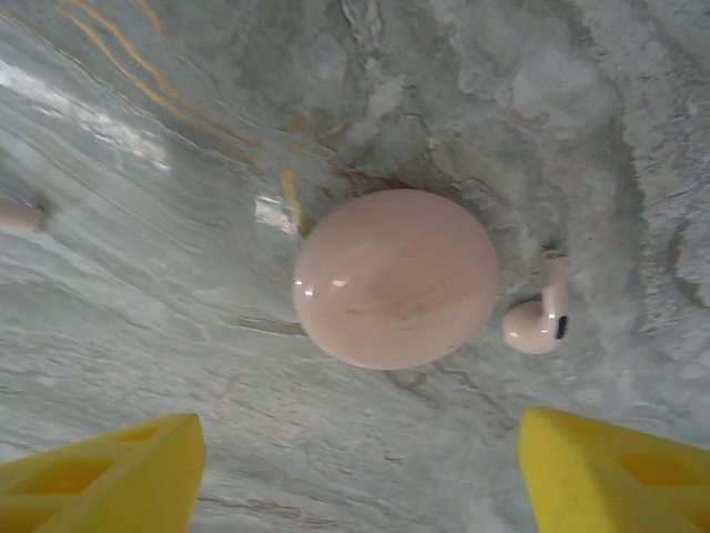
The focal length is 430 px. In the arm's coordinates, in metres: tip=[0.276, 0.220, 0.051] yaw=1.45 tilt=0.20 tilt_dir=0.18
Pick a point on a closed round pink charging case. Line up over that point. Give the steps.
Closed round pink charging case: pixel (396, 279)
Where the gripper would land: (355, 360)
Offset right in the image: about 0.009 m
Offset up in the image: about 0.026 m
Image right, in the arm's axes = (cos(yaw), sin(yaw)) = (cos(1.45), sin(1.45)) = (0.121, 0.993)
Image up, in the arm's axes = (-sin(yaw), cos(yaw)) = (-0.993, 0.121)
Move = offset right * image right + offset up * image up = 0.009 * (0.121, 0.993) + 0.026 * (-0.993, 0.121) = (-0.025, 0.012) m
Goal = tip + move = (0.276, 0.220) + (-0.025, 0.012) = (0.251, 0.232) m
Distance to move = sqrt((-0.025)^2 + 0.012^2) = 0.028 m
Lined up already (within 0.02 m)? 0.028 >= 0.02, so no
